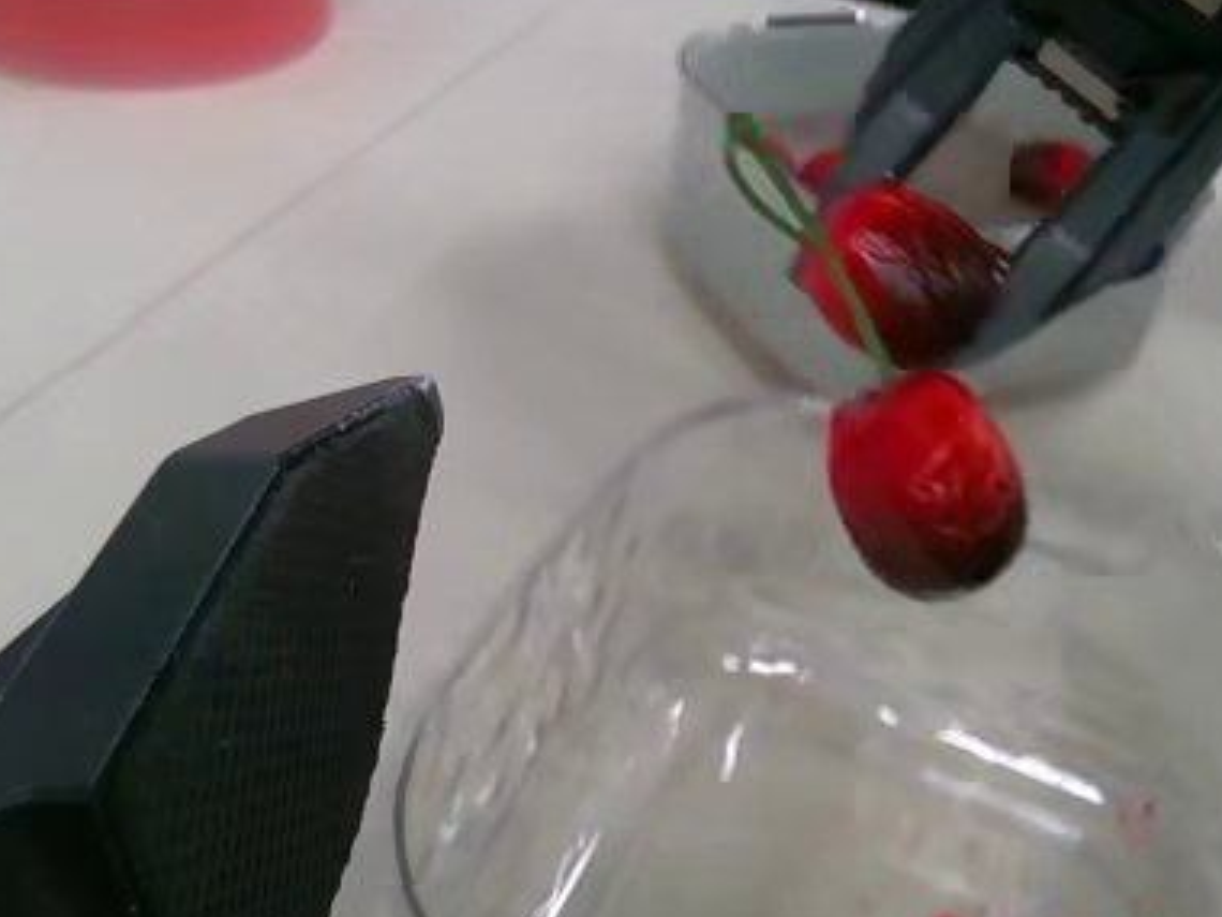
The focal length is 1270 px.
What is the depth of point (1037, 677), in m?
0.318
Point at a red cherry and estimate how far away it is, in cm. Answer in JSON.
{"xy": [927, 481], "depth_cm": 15.3}
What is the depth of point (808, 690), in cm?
30.4
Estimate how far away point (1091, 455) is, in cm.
39.9
